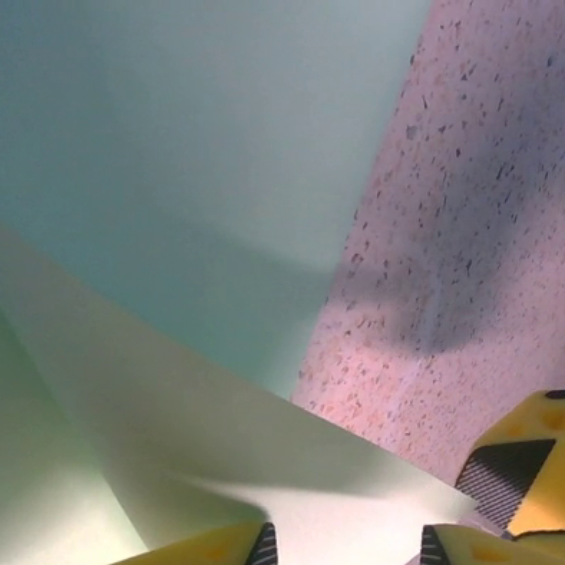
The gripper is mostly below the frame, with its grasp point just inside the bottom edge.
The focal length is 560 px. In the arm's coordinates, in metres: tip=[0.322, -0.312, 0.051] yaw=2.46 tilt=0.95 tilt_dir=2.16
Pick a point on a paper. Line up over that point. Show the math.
Paper: pixel (202, 450)
Where the gripper would land: (265, 490)
Error right in the image ≈ -0.006 m
Error up in the image ≈ 0.014 m
Image right, in the arm's axes = (cos(yaw), sin(yaw)) = (cos(2.46), sin(2.46)) = (-0.777, 0.630)
Image up, in the arm's axes = (-sin(yaw), cos(yaw)) = (-0.630, -0.777)
Move = error right × image right + error up × image up = -0.006 × (-0.777, 0.630) + 0.014 × (-0.630, -0.777) = (-0.004, -0.015) m
New position = tip + move = (0.322, -0.312) + (-0.004, -0.015) = (0.318, -0.327) m
Distance to move = √((-0.004)² + (-0.015)²) = 0.016 m
Lined up to begin with (within 0.02 m)? 0.016 < 0.02, so yes
